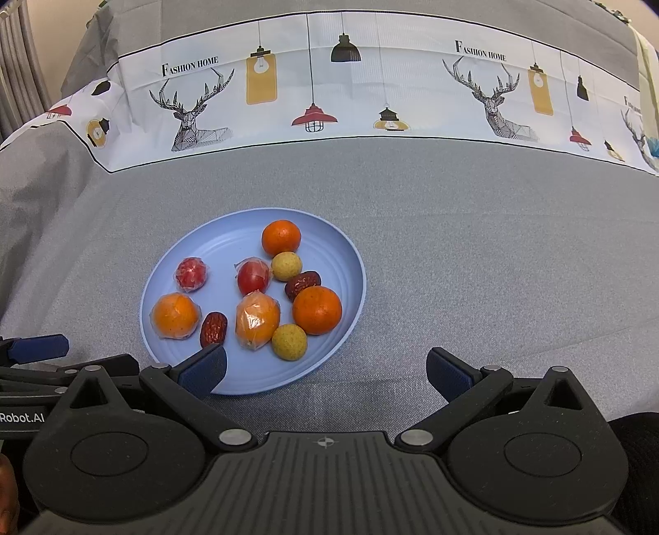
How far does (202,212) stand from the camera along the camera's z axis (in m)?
0.370

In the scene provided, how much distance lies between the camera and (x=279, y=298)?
26.8cm

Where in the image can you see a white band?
(371, 82)

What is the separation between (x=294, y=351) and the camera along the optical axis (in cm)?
21.8

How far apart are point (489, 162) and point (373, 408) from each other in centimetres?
42.2

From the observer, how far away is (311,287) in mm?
241

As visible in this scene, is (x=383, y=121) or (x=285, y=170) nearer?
(x=285, y=170)

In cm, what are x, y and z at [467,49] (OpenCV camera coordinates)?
(29.9, -48.1, 47.4)

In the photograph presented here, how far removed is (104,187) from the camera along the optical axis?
444 millimetres

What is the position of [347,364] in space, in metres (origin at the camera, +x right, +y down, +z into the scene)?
(0.015, 0.067, 0.227)

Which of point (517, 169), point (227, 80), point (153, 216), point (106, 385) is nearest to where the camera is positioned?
point (106, 385)

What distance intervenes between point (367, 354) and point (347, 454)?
0.184 meters

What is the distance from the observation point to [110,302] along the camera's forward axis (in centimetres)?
27.6

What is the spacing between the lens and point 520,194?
367mm

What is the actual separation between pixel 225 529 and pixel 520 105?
76.9 centimetres

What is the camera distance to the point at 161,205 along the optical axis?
15.35 inches

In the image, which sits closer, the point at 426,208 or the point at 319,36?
the point at 426,208

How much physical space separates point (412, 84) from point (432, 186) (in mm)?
290
